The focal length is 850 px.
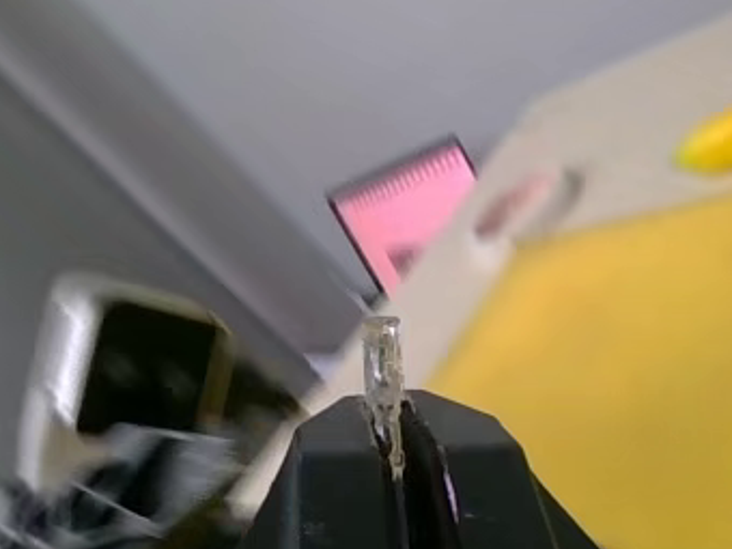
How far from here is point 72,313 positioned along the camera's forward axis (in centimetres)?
22.8

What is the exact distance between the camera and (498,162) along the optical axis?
0.888m

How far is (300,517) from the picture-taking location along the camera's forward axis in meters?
0.067

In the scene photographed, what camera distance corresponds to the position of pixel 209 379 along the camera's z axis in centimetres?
23.3

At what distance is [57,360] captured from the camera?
0.224 metres

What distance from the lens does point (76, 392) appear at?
21.1 centimetres

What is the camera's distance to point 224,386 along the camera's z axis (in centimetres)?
23.7

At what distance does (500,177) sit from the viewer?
0.864 m

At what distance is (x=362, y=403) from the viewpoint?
0.091 meters
